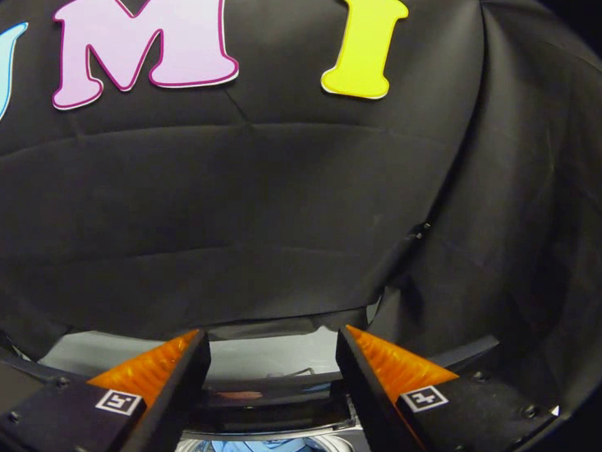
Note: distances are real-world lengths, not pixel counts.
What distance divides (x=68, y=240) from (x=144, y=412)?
65.2 cm

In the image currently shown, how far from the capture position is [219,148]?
0.47 meters

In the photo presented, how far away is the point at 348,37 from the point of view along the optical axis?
387 millimetres

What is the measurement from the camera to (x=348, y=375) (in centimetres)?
11.5

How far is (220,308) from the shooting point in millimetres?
745

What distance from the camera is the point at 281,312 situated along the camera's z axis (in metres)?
0.83

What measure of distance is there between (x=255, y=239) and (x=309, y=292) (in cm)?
29.4

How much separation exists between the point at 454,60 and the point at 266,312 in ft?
3.25

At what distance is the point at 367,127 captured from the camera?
530mm

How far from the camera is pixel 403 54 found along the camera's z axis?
42.9 cm

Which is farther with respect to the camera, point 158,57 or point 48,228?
point 48,228

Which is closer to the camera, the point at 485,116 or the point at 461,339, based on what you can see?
the point at 485,116

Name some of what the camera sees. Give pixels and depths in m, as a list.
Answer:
- black cloth wall (202,212): 0.547 m

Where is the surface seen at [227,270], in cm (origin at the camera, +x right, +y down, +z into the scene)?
(-18.6, 13.2, 66.4)

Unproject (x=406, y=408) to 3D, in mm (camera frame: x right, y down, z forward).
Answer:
(37, 68, 64)

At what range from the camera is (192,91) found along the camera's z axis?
388 mm

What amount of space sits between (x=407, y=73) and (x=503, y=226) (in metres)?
0.46

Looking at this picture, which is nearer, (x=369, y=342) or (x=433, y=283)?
(x=369, y=342)
